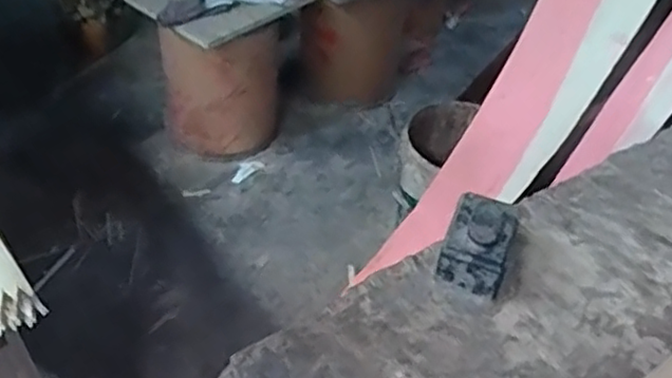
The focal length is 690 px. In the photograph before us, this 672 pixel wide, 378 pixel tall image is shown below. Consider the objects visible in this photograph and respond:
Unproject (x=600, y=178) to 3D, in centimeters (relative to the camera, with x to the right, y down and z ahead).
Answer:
(35.5, -1.3, 92.8)

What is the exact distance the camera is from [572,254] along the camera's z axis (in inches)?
32.66

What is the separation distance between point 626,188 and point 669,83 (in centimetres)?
23.9

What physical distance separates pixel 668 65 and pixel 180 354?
1098 millimetres

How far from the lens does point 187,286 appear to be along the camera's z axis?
5.228 ft

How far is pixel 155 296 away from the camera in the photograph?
1590 mm

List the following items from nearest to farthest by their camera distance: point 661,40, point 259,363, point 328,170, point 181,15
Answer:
point 259,363
point 661,40
point 181,15
point 328,170

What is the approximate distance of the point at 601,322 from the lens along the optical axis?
0.762 meters

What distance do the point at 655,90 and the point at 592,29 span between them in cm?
15.8

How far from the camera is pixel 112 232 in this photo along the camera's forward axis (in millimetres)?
1698

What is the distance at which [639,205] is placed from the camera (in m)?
0.898

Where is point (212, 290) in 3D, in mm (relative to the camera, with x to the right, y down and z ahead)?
(-279, 231, 1568)

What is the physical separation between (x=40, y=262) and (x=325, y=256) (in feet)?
2.262

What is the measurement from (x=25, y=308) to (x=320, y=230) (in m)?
1.019

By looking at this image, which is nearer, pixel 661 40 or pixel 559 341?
pixel 559 341

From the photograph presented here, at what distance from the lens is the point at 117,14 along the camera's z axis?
6.488ft

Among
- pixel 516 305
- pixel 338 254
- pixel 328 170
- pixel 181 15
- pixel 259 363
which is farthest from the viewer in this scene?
pixel 328 170

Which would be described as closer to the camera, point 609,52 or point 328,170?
point 609,52

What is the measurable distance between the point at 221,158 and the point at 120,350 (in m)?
0.600

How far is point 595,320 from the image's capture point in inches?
30.05

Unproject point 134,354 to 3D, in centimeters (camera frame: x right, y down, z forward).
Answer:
(-44.3, 36.4, 152.2)

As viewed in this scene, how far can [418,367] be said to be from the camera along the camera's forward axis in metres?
0.704

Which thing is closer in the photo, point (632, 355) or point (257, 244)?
point (632, 355)
